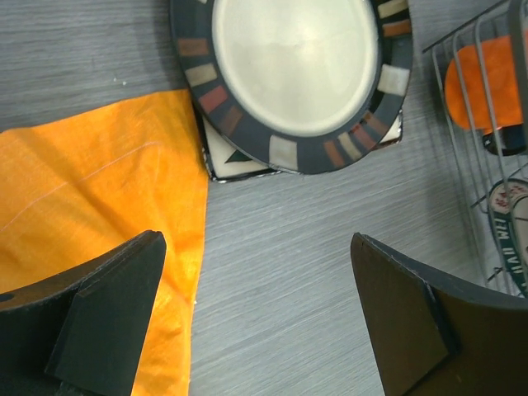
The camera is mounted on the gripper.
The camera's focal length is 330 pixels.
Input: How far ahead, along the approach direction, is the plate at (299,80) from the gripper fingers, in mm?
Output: ~184 mm
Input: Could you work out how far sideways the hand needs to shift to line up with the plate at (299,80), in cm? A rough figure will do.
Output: Right: 4 cm
